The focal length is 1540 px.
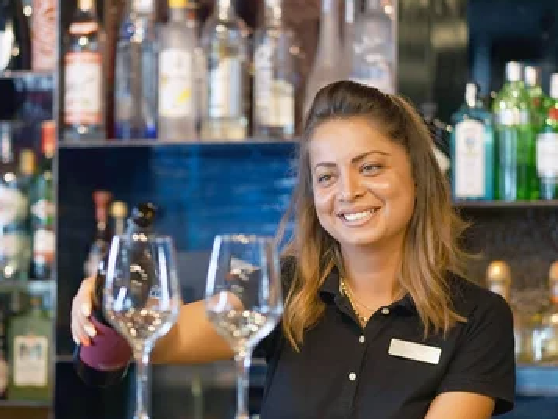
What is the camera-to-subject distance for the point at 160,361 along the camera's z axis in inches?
84.6

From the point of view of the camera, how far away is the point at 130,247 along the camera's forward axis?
59.9 inches

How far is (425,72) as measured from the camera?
10.7 feet

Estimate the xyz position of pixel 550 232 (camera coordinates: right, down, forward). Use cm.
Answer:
(59, 5, 334)

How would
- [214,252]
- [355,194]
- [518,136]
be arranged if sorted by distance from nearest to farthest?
[214,252], [355,194], [518,136]

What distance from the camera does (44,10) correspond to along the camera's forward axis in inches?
136

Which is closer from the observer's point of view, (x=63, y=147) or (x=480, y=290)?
(x=480, y=290)

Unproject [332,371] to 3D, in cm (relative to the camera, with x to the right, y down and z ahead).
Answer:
(7, 23, 217)

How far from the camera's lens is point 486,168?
10.4 feet

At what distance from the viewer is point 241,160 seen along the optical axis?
139 inches

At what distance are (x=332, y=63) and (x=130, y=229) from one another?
1.84 metres

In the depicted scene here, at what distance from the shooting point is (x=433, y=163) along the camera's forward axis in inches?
90.1

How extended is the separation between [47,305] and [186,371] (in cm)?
36

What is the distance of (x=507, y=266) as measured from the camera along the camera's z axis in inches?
130

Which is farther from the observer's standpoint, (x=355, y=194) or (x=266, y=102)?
(x=266, y=102)

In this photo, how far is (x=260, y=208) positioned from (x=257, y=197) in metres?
0.03

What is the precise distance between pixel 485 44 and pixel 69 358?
1137 millimetres

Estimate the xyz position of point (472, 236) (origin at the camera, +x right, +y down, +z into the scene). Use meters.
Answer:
(0.42, 0.06, 3.35)

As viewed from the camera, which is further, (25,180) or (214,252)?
(25,180)

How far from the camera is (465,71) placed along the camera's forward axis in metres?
3.39

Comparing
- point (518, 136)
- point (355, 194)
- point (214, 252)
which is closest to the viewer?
point (214, 252)

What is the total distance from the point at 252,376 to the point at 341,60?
0.71 metres

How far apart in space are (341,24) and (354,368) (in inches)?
53.6
